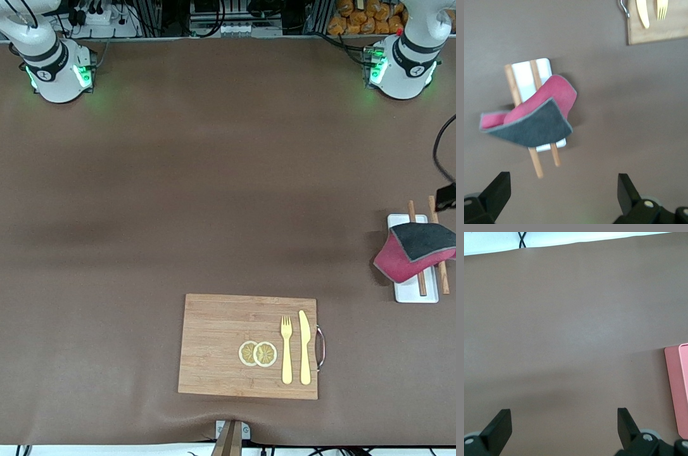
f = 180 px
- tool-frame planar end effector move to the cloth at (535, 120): 2.7 inches to the left, then 1.3 inches up.
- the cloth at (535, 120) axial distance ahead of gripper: 7.7 inches.
